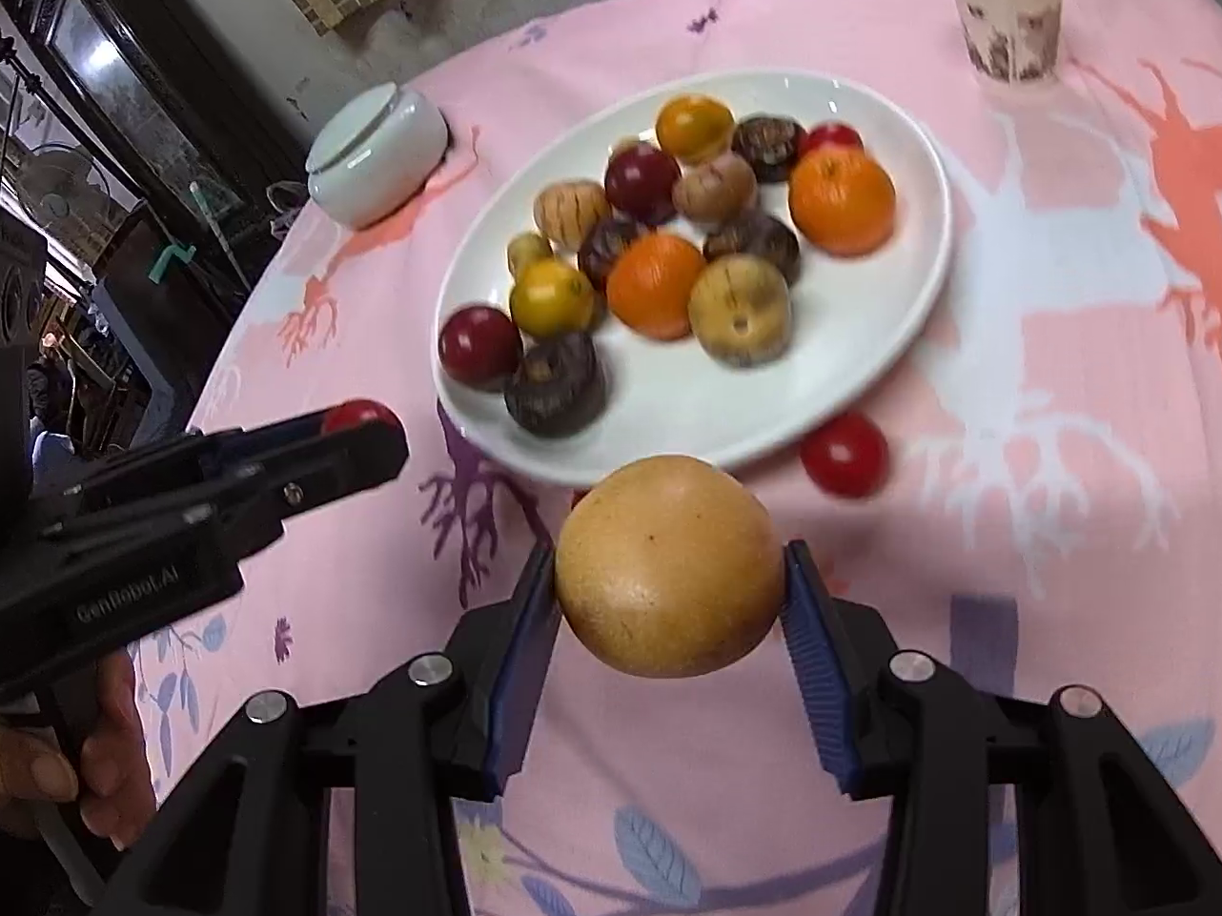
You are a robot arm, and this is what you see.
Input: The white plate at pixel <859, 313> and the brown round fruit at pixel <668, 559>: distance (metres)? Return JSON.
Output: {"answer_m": 0.159}
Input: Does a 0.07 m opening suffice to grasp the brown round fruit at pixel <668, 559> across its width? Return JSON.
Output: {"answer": true}
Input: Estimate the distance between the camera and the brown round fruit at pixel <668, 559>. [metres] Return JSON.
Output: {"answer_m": 0.102}
